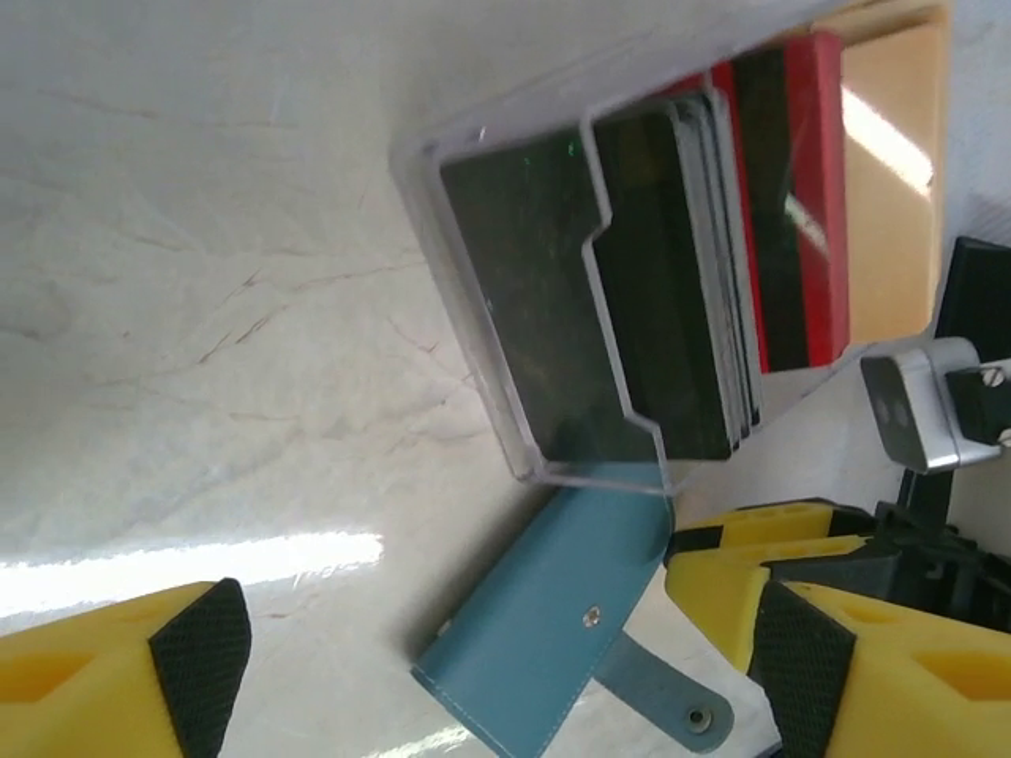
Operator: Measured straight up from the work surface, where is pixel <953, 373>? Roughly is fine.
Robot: It's 8 centimeters up.
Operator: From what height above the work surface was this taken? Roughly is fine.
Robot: It's 14 centimeters up.
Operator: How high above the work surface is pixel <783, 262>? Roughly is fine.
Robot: It's 5 centimeters up.
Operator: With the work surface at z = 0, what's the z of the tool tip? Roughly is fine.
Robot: I'd estimate 7 centimeters.
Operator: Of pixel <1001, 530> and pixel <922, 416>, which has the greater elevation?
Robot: It's pixel <1001, 530>.
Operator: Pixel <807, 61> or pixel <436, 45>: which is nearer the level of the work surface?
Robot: It's pixel <436, 45>.
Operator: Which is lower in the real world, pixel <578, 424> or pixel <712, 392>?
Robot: It's pixel <578, 424>.
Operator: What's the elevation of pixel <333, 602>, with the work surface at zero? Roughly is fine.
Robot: It's 0 centimeters up.
